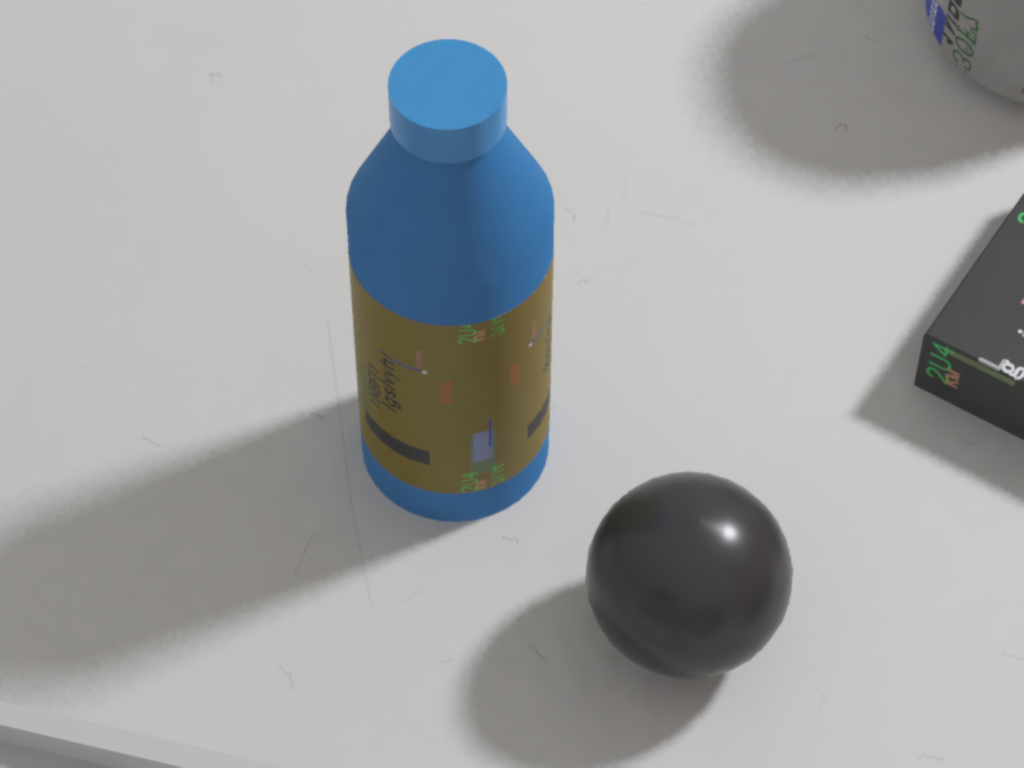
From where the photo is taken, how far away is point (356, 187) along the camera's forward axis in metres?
0.778

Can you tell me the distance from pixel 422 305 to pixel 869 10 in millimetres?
264

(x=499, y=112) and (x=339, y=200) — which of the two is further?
(x=339, y=200)

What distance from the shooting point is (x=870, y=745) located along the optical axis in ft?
2.679

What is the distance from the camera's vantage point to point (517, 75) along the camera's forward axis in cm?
95.6

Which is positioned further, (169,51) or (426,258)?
(169,51)

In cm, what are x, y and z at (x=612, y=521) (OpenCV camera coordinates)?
(2.7, 3.7, 80.4)

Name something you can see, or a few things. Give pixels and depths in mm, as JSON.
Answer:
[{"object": "ball", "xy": [689, 575], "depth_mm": 786}]

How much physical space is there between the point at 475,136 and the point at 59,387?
0.664 ft

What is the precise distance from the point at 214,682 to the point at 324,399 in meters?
0.100

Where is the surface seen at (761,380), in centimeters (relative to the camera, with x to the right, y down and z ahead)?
(7.4, -0.1, 88.7)

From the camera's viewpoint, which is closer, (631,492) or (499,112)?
(499,112)

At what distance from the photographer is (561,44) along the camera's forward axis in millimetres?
964

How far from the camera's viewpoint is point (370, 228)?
0.769 m

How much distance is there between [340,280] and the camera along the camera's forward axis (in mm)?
908

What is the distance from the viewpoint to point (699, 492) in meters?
0.799

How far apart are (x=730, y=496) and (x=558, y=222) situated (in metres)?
0.152

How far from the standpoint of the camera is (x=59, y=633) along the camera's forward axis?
83.6 cm
